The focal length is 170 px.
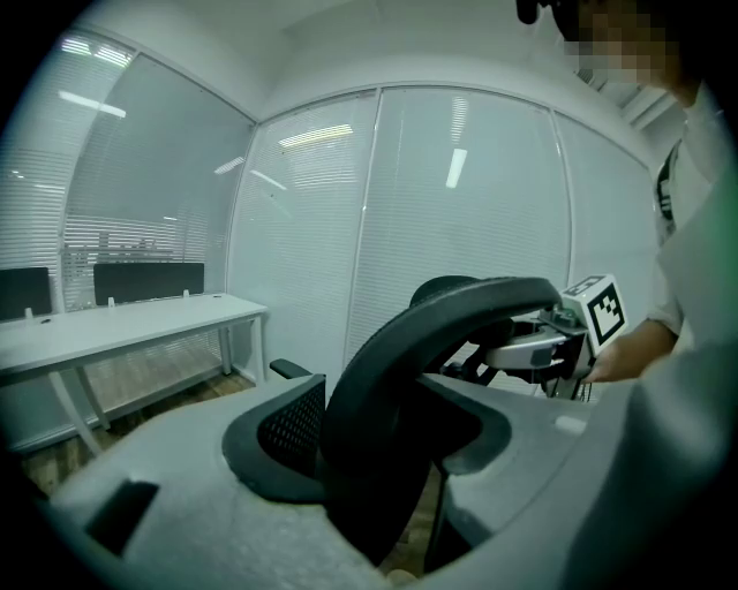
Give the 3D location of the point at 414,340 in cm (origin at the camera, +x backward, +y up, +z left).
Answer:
(-7.2, -2.1, -1.9)

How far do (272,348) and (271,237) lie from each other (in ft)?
2.676

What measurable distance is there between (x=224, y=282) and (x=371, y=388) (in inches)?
68.87

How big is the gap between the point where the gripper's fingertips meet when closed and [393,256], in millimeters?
841

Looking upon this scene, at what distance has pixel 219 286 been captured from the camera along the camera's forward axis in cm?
122.9

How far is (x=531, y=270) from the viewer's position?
2.344 ft

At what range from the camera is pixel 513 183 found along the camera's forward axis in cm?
69.2

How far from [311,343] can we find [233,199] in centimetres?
141.2

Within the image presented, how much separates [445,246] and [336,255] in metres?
0.604

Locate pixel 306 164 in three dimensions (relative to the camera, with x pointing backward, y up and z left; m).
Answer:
(-1.001, 0.879, 0.436)

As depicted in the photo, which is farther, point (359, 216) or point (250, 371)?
point (250, 371)

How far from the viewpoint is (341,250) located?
0.979 metres

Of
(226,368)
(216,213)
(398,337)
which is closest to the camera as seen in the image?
(398,337)

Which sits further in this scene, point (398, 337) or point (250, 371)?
point (250, 371)

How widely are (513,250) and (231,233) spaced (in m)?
2.020

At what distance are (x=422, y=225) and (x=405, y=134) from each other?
60.6cm

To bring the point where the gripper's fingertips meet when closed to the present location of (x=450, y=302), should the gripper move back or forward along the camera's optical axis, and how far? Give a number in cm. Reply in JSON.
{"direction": "back", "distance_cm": 3.9}

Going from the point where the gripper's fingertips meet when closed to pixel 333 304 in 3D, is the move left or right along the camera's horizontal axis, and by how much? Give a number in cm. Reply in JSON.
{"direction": "left", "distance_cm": 22.0}

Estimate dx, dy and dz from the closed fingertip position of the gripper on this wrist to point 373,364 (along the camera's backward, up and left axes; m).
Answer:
(0.036, 0.021, 0.006)

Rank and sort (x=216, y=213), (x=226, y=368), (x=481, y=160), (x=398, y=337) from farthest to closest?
(x=226, y=368), (x=216, y=213), (x=481, y=160), (x=398, y=337)

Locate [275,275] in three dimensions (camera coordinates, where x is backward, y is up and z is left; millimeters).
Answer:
(-1119, 110, 656)

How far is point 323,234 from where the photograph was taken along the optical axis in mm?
1002

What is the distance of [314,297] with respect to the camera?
1048mm

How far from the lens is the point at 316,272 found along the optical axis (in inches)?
40.59

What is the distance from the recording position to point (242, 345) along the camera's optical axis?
4.191 feet

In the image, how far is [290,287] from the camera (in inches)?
42.98

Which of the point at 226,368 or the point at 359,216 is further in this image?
the point at 226,368
